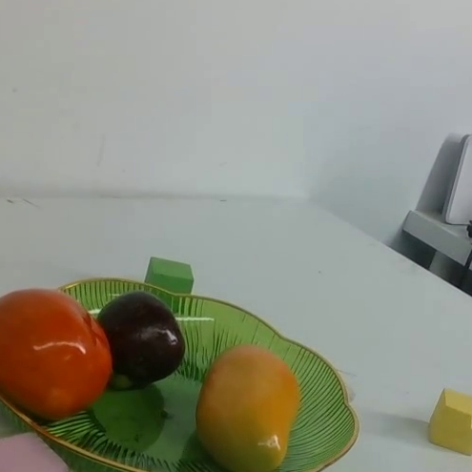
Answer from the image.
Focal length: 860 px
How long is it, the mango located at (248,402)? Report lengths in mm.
I'd put the mango located at (248,402) at 82 mm.

